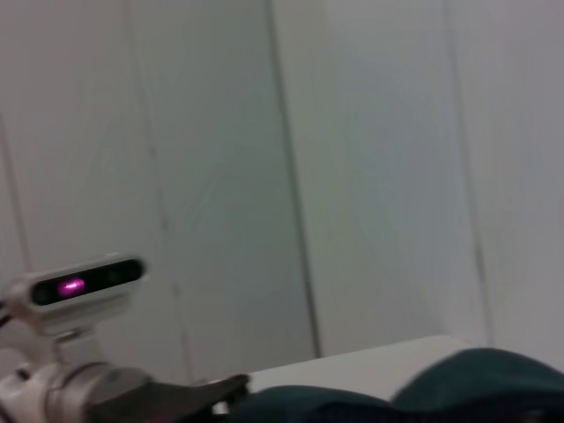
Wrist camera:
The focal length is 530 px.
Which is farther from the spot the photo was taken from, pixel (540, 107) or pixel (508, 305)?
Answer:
pixel (508, 305)
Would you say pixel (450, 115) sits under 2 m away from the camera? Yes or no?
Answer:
yes
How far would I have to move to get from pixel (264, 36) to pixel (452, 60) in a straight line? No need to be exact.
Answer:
around 0.71 m
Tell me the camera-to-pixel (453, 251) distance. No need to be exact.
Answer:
around 0.80 m
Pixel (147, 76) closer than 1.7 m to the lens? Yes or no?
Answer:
yes
